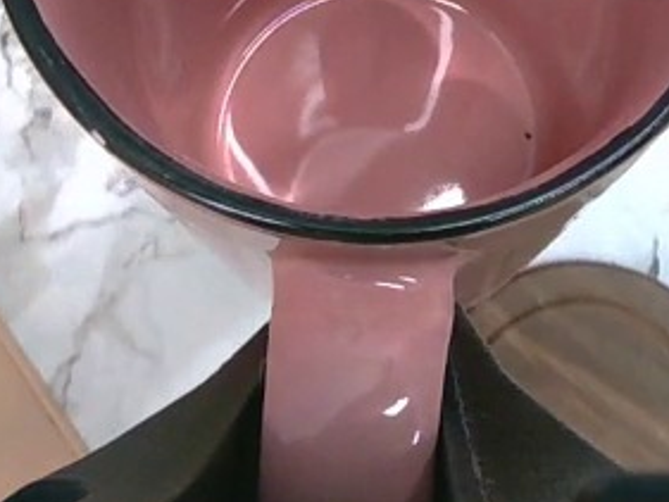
The distance from the camera to the point at (72, 319) minus the distance to the point at (651, 84) comes out to 0.188m.
The distance from the camera to the point at (182, 91) minus the distance to the point at (424, 258) comes out to 0.053m.
The distance from the camera to the point at (355, 74) minus the distance to the point at (605, 29) comes out to 0.036m.
The distance between the lens and the point at (155, 32) is 0.143m.
